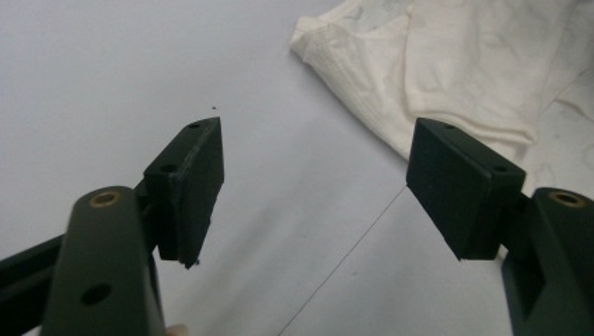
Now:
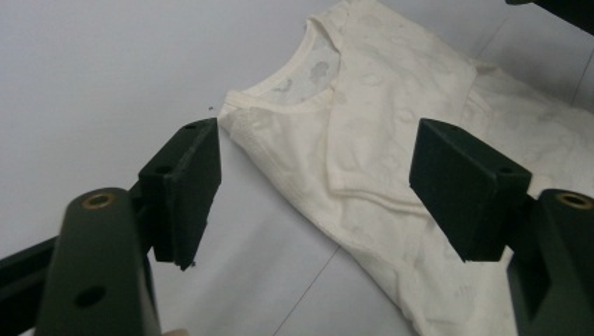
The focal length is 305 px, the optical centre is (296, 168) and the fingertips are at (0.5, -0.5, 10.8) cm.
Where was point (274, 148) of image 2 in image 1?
[351, 67]
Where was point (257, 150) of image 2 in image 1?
[333, 70]
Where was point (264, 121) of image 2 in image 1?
[340, 40]
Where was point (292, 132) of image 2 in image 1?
[367, 56]
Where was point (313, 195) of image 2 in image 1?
[392, 116]
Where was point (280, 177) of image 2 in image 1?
[357, 97]
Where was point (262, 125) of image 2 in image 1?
[339, 44]
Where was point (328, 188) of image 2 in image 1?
[407, 110]
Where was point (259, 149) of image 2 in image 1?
[336, 68]
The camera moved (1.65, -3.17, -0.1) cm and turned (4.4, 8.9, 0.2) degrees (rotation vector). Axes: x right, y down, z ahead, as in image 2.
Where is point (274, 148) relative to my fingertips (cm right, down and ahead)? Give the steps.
Same point in image 1: (351, 67)
Lens distortion: small
Corrected for the turn = (351, 67) rotated by (-4.4, -8.9, -0.2) degrees = (302, 94)
Parallax in y = 94 - 148 = -54 px
Pixels from centre = 94 - 168 = -74 px
Depth = (focal length × move down - pixels from centre × move ahead) / parallax = (305 × (-3.17) - (-74) × (-0.1)) / (-54) = (-966.85 - 7.4) / (-54) = -974.25 / (-54) = 18.0 cm
Right of the camera = (x - centre x) × depth / focal length = (274 - 296) × 18.0 / 305 = -1.3 cm
Down from the camera = (y - centre y) × depth / focal length = (148 - 168) × 18.0 / 305 = -1.2 cm
Offset = (right, down, depth) - fingertips = (-1.3, -1.2, 18.0) - (0.5, -0.5, 10.8) = (-1.8, -0.7, 7.2) cm
Between the fingers? no
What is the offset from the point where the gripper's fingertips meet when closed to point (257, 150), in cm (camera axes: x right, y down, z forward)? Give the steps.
Same point in image 1: (333, 70)
Lens distortion: small
Corrected for the turn = (333, 70) rotated by (-4.4, -8.9, -0.2) degrees = (285, 96)
Parallax in y = 96 - 150 = -54 px
Pixels from centre = 96 - 168 = -72 px
Depth = (focal length × move down - pixels from centre × move ahead) / parallax = (305 × (-3.17) - (-72) × (-0.1)) / (-54) = (-966.85 - 7.2) / (-54) = -974.05 / (-54) = 18.0 cm
Right of the camera = (x - centre x) × depth / focal length = (257 - 296) × 18.0 / 305 = -2.3 cm
Down from the camera = (y - centre y) × depth / focal length = (150 - 168) × 18.0 / 305 = -1.1 cm
Offset = (right, down, depth) - fingertips = (-2.3, -1.1, 18.0) - (0.5, -0.5, 10.8) = (-2.8, -0.6, 7.2) cm
Between the fingers? no
